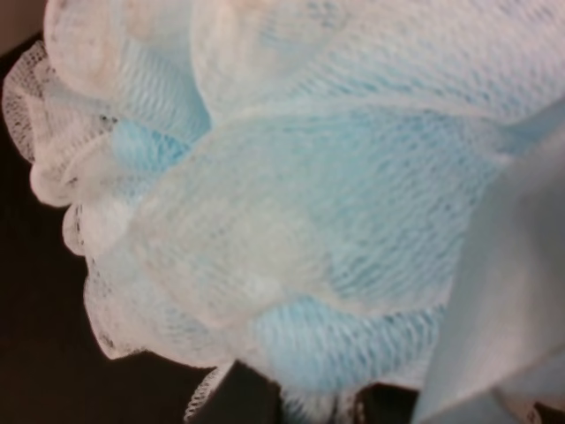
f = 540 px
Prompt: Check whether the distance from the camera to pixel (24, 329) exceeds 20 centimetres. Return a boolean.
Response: true

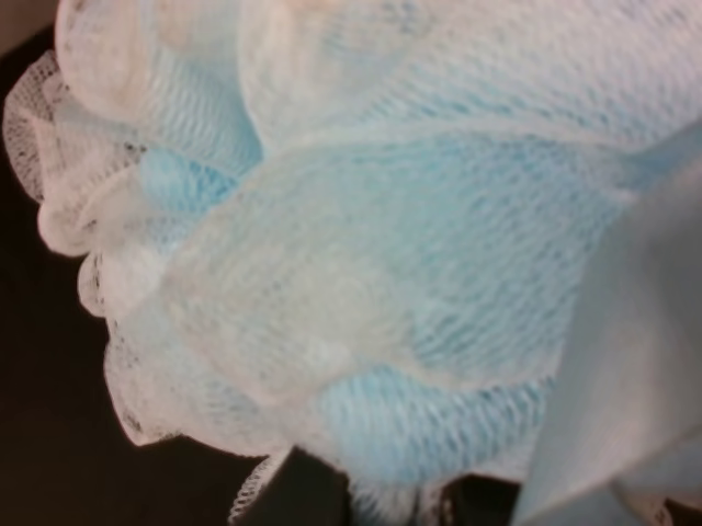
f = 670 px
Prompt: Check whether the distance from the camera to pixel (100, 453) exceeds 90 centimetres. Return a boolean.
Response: false

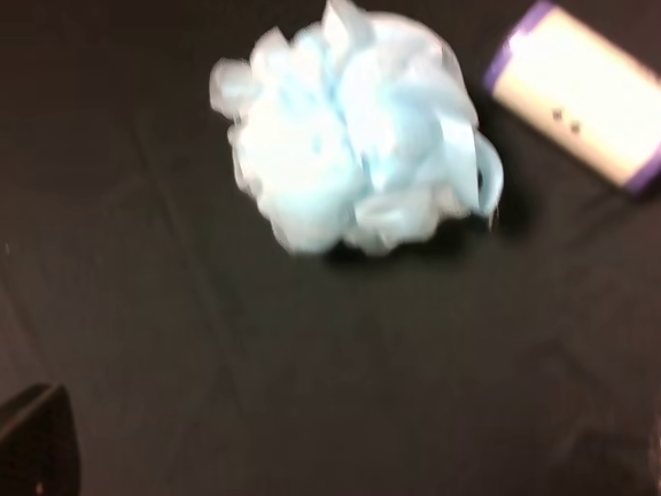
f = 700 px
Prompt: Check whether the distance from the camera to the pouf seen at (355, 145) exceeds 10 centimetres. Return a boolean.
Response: true

